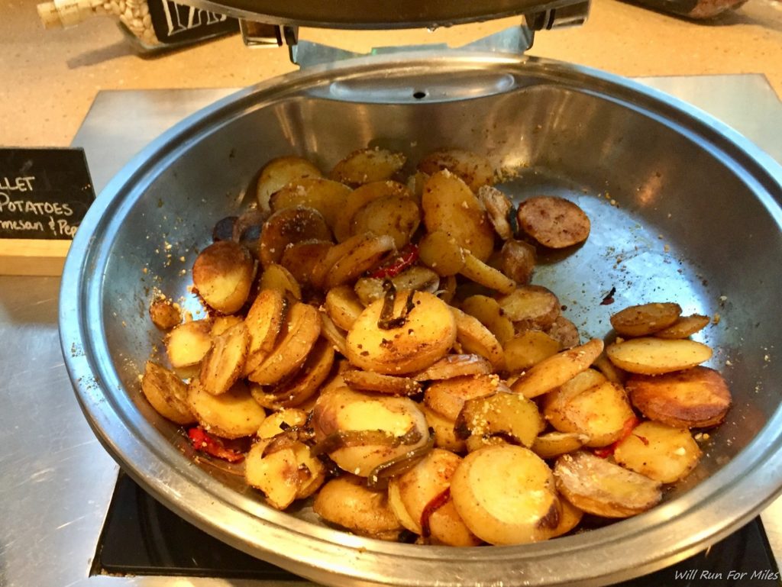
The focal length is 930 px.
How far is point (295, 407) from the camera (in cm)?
44.6
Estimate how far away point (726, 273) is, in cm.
51.8
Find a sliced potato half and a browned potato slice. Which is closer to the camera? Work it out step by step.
Sliced potato half: at (657, 355), depth ≈ 45.3 cm
Browned potato slice: at (373, 421), depth ≈ 40.5 cm
Compare the depths: 40.5 < 45.3
Closer to the camera: browned potato slice
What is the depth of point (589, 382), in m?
0.450
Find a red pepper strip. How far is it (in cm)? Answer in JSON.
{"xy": [212, 446], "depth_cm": 44.5}
